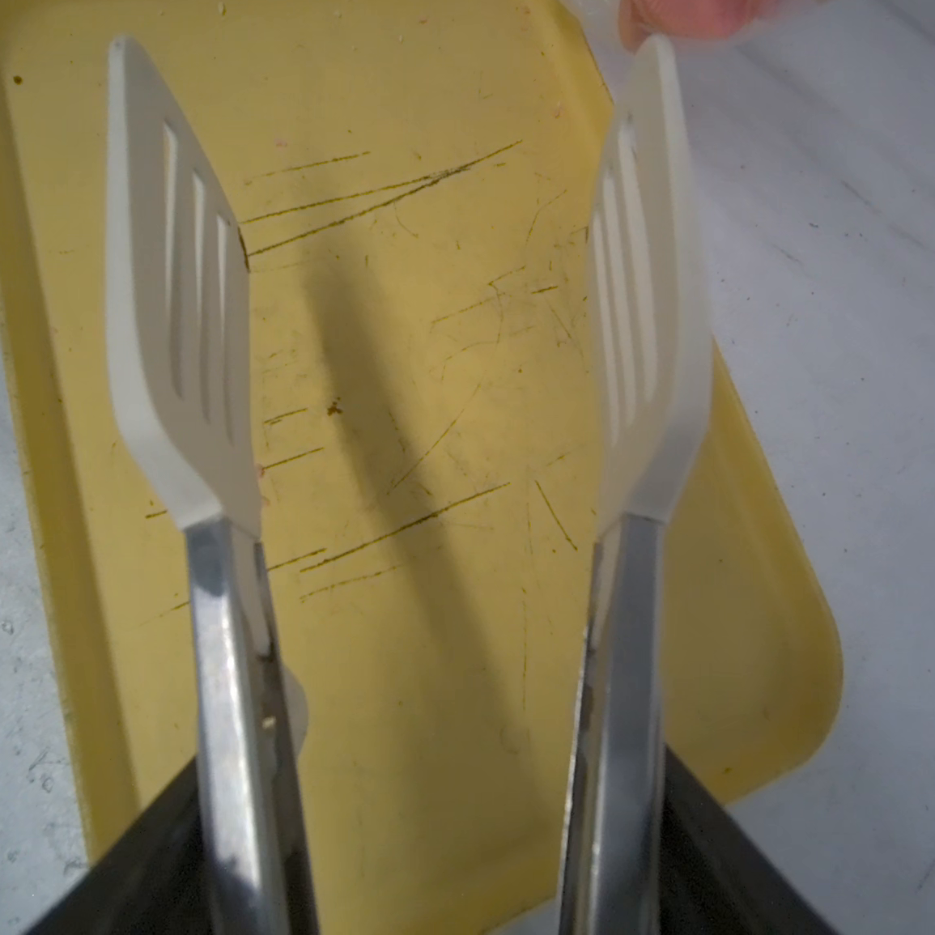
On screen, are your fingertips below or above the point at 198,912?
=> Above.
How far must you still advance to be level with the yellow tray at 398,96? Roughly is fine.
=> About 18 cm.
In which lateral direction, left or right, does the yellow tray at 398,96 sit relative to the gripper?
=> Left.
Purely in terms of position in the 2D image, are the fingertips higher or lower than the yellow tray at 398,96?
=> Lower.
